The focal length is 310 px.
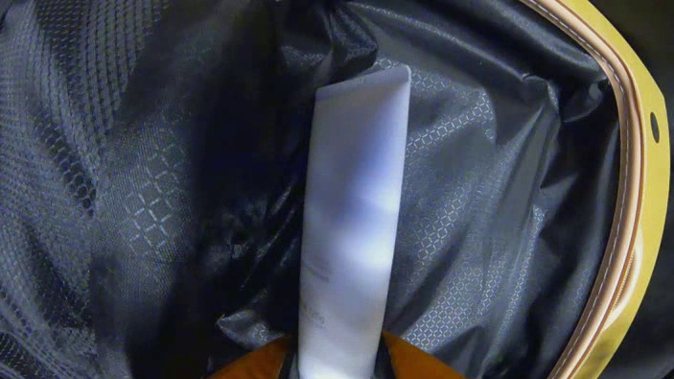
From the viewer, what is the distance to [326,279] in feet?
0.342

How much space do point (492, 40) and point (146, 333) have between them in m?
0.235

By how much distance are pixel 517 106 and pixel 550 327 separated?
6.59 inches

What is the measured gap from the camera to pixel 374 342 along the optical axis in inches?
4.29

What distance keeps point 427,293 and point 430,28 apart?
0.557 ft

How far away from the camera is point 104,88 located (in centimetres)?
7.8

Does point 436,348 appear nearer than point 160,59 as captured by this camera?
No

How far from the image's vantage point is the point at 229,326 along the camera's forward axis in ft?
0.400

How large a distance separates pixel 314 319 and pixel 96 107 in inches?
4.75

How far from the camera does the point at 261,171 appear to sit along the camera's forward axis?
11.8 centimetres

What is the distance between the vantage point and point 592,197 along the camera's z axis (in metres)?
0.141

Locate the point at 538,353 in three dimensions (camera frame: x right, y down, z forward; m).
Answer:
(0.137, 0.123, 0.143)

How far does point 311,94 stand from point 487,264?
0.147 m

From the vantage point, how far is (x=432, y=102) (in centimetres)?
15.3

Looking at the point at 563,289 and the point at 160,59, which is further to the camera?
the point at 563,289

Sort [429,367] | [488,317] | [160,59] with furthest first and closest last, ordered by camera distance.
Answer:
[488,317], [429,367], [160,59]

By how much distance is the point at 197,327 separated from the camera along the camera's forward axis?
9.6cm

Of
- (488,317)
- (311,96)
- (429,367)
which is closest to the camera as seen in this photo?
(429,367)

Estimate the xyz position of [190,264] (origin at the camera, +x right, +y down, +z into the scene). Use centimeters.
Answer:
(-4.7, 2.6, 8.6)

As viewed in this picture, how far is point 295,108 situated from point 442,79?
88 mm

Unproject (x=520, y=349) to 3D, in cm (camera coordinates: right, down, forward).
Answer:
(13.0, 12.6, 15.7)

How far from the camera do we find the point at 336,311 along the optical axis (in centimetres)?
10.3

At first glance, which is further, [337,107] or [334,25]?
[334,25]
